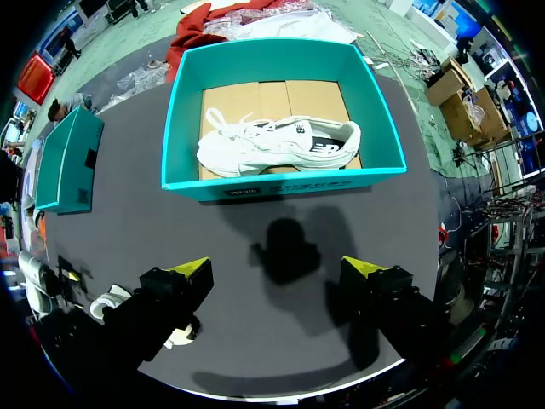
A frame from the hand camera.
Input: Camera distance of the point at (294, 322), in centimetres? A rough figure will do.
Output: ~32 centimetres
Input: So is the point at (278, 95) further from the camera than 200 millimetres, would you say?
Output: yes
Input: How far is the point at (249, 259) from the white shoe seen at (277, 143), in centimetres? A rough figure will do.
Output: ~22 centimetres
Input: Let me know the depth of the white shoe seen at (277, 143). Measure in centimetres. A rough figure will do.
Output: ~26 centimetres
